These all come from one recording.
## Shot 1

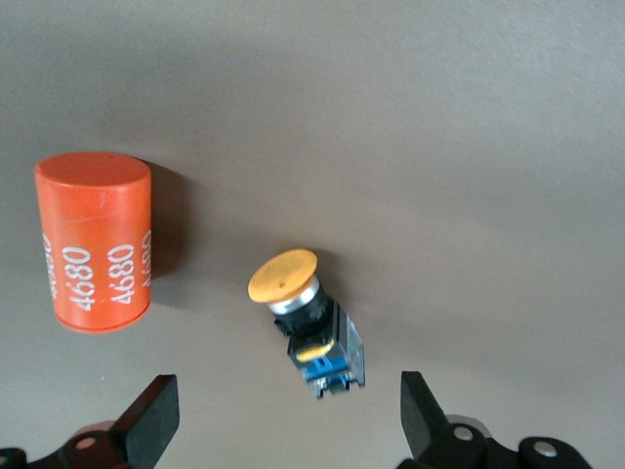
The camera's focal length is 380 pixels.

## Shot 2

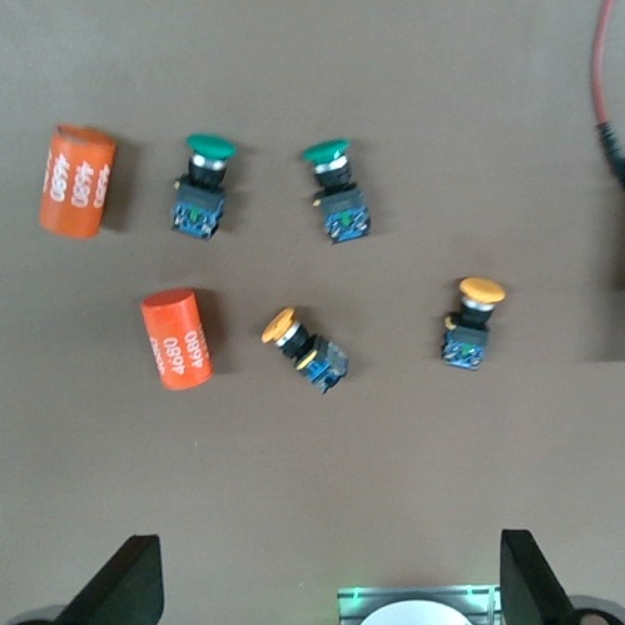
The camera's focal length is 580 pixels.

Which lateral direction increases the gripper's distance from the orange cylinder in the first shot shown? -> Right
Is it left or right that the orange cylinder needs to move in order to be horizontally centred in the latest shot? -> Right
